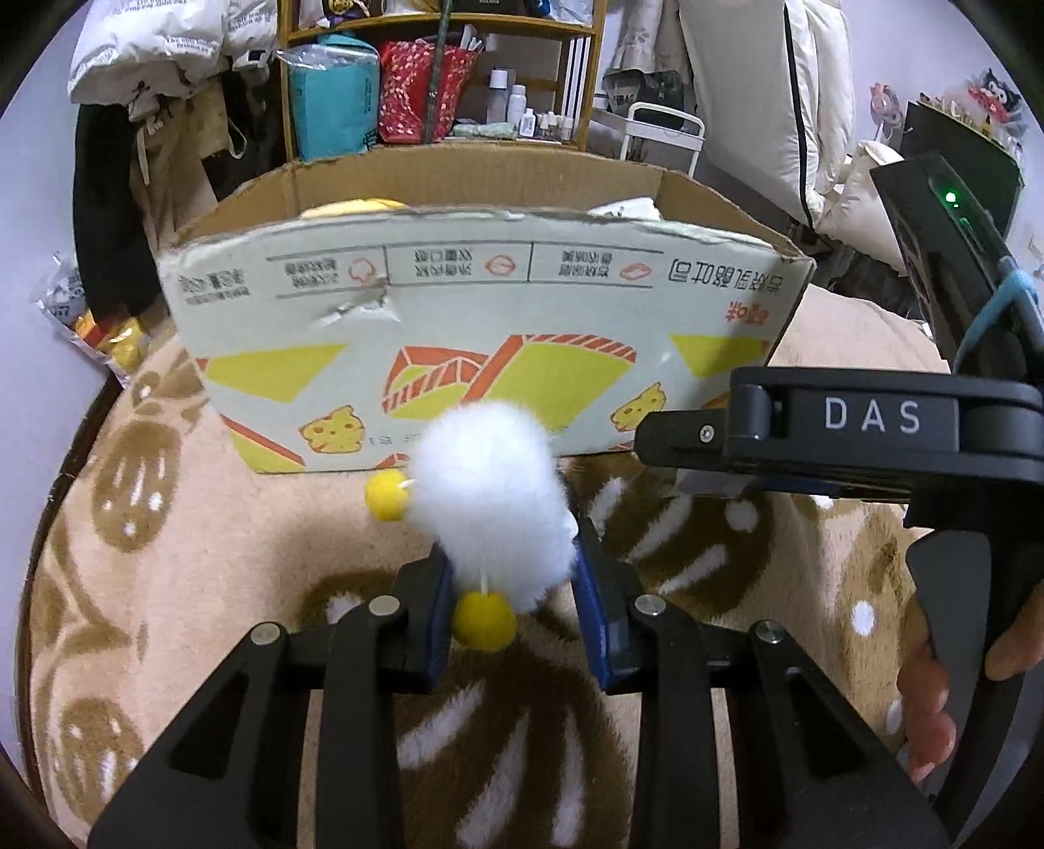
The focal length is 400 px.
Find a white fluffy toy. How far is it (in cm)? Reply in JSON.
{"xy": [483, 488], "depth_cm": 9.1}
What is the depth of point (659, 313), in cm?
12.9
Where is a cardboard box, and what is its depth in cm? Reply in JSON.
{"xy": [331, 337], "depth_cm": 11.3}
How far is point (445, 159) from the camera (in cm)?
19.4
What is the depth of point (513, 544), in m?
0.090
